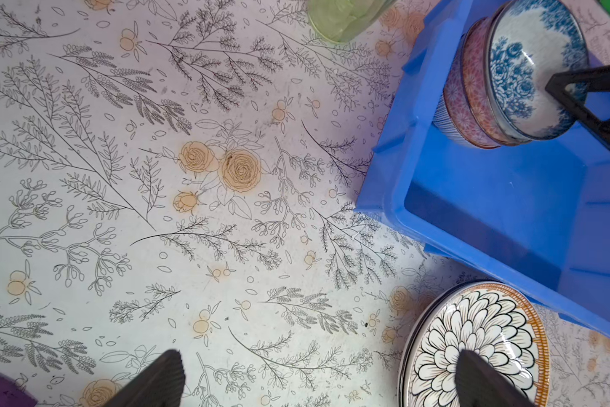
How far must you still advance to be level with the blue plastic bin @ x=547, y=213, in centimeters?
28.6 centimeters along the approach axis.
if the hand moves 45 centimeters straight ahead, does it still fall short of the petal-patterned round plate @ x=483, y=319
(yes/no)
No.
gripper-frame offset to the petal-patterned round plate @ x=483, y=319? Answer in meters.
In the gripper frame, the offset from the fingertips to the petal-patterned round plate @ x=483, y=319 is 0.201 meters right, 0.183 meters down and 0.186 meters forward.
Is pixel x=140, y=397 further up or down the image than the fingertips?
In the image, pixel x=140, y=397 appears further down.
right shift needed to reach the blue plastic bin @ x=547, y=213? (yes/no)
Yes.
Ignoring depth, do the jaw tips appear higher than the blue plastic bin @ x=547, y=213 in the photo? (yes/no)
No.
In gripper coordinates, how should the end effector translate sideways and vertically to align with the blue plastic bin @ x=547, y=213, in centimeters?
Aligning the claw with the blue plastic bin @ x=547, y=213 in the gripper frame takes 32.5 centimeters right and 10.2 centimeters down.
